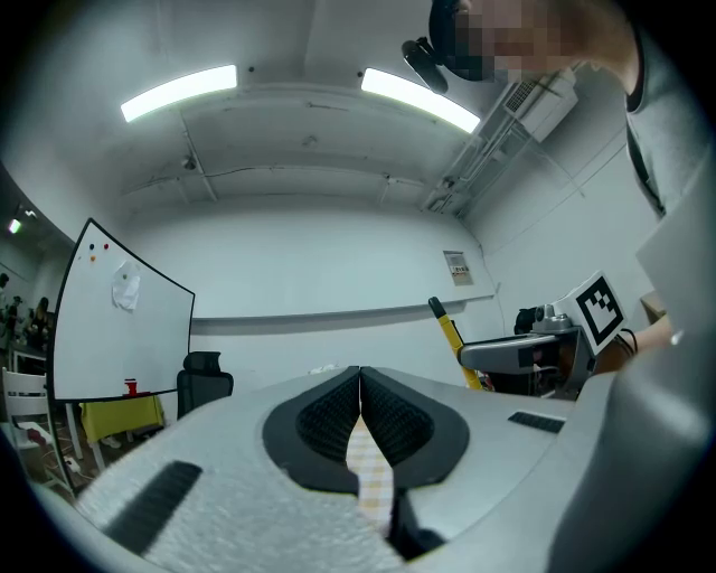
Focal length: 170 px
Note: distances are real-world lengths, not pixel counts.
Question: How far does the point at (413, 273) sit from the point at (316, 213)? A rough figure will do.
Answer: Looks like 1.4 metres.

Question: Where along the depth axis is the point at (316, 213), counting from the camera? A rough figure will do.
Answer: The point at (316, 213) sits about 2.0 metres away.

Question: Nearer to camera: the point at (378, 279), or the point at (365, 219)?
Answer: The point at (378, 279) is nearer the lens.

